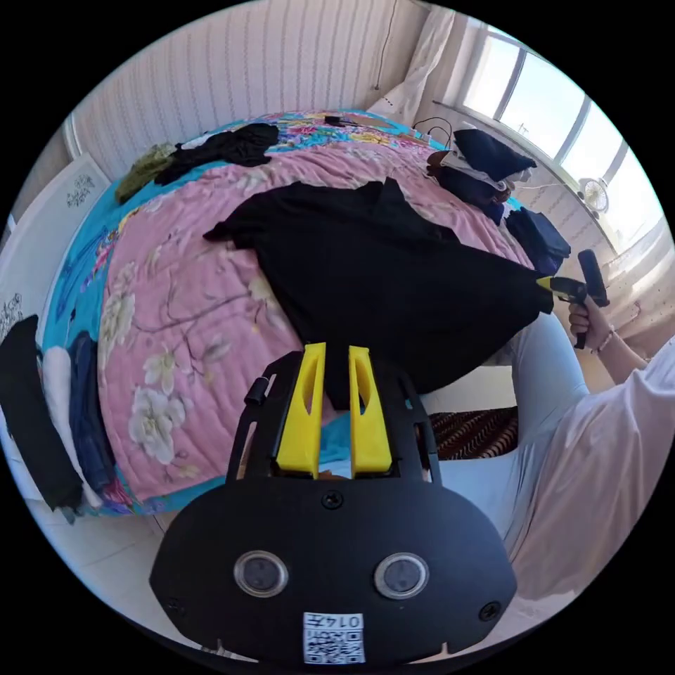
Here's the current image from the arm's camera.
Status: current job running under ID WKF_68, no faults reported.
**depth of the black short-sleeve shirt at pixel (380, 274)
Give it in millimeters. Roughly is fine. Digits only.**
314

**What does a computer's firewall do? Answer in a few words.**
Filters network traffic

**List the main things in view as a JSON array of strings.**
["bed", "floral blanket", "black shirt", "other clothes", "gripper with yellow fingers", "person holding a tool with a yellow tip", "window", "curtain", "QR code label"]

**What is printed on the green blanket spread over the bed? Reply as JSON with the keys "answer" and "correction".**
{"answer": "flowers", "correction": "The blanket is pink, not green."}

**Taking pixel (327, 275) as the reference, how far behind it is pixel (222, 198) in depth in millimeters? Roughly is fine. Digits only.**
53

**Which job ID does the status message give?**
The job ID is WKF_68.

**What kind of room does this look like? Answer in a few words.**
A bedroom

